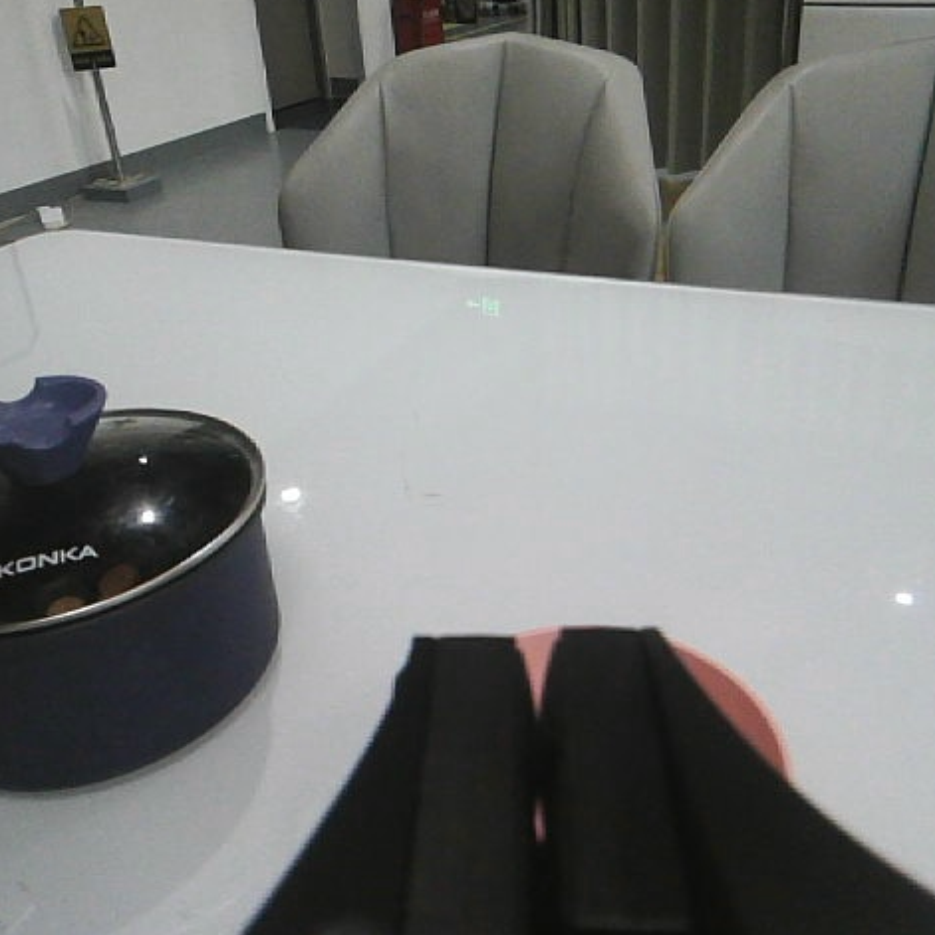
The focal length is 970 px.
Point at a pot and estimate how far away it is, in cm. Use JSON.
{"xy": [80, 602], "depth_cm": 36.5}
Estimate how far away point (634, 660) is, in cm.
11.1
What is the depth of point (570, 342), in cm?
79.0
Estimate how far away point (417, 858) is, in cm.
7.7
